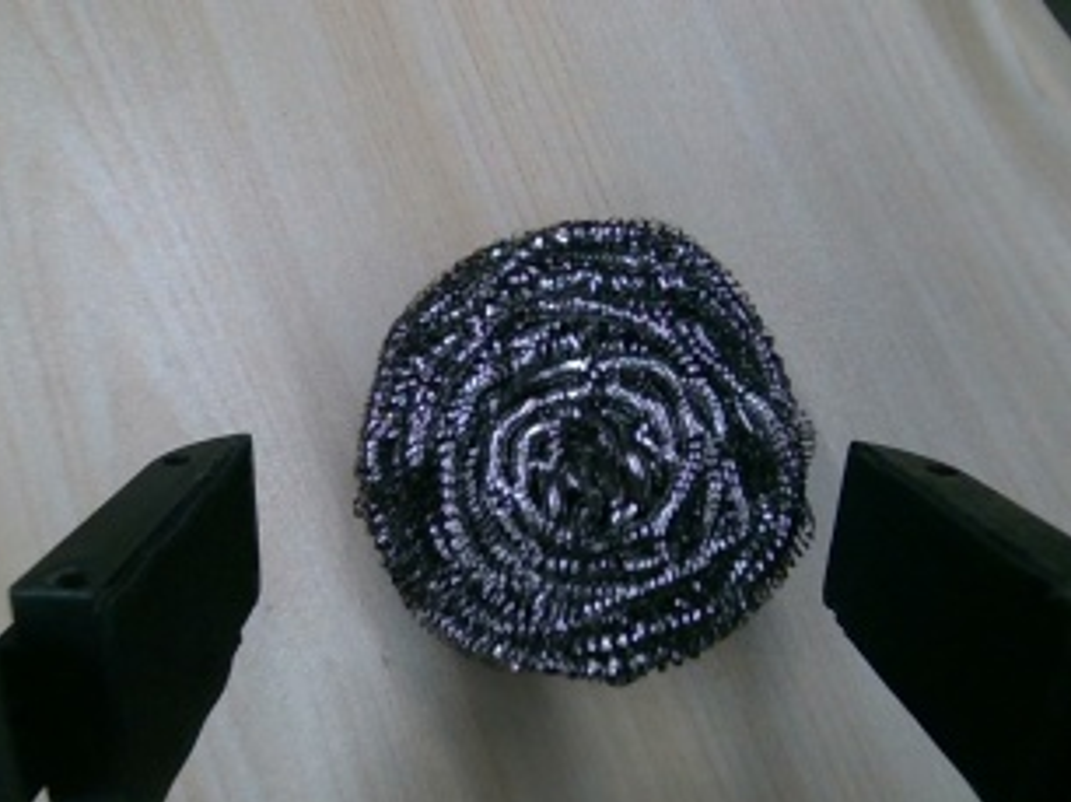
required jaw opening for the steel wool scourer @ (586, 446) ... 0.05 m
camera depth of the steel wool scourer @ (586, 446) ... 0.09 m
